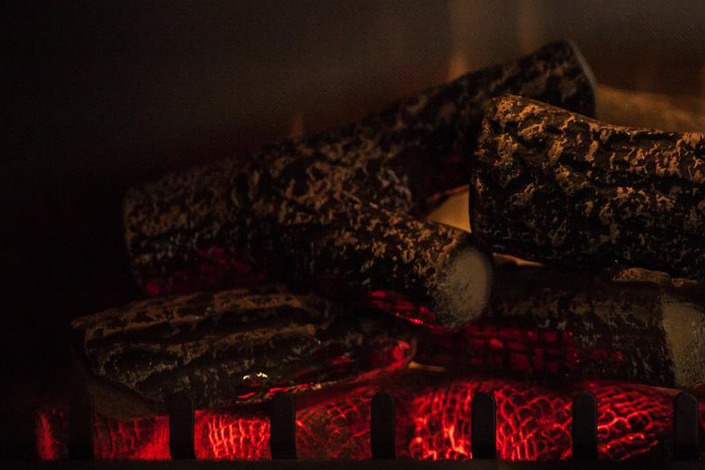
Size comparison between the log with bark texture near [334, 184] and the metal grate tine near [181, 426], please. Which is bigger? log with bark texture
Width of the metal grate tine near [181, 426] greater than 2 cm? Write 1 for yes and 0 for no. 0
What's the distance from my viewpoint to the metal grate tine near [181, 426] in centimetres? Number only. 46
